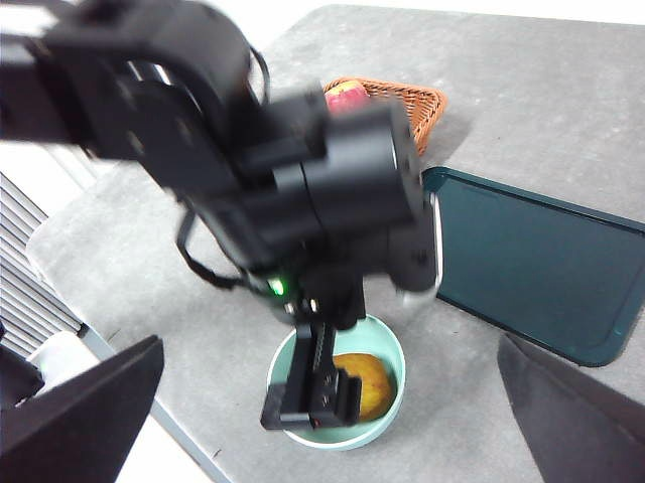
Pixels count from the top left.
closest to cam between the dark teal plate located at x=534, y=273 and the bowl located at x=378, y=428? The bowl.
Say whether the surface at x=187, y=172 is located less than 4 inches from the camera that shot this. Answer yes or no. No.
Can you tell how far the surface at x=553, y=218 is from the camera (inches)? Approximately 18.9 inches.
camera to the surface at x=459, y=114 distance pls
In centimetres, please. Approximately 63.7 centimetres.
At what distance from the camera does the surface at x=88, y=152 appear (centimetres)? Approximately 19.6 centimetres.
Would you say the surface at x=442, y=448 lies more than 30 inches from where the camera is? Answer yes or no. No.
